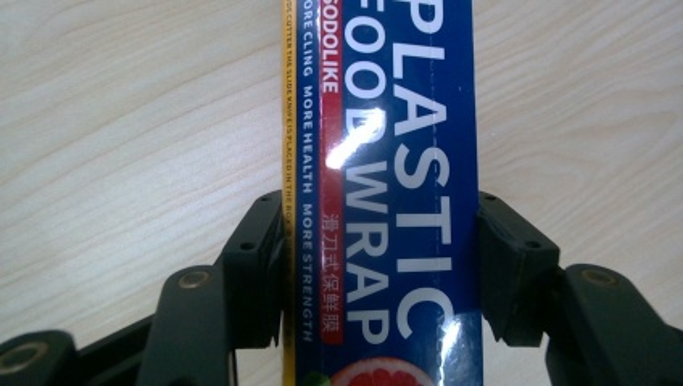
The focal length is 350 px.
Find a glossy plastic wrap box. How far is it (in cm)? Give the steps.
Position in the image: (382, 317)
Edges: (284, 193), (476, 192)
Apparent size = √((476 - 284)² + (193 - 192)²) = 192 px
True size ≈ 4.8 cm
Depth = focal length × true size / apparent size = 350 × 4.8 / 192 = 8.8 cm
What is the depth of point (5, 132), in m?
0.16
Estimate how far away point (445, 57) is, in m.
0.09
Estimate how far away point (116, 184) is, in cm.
16.7
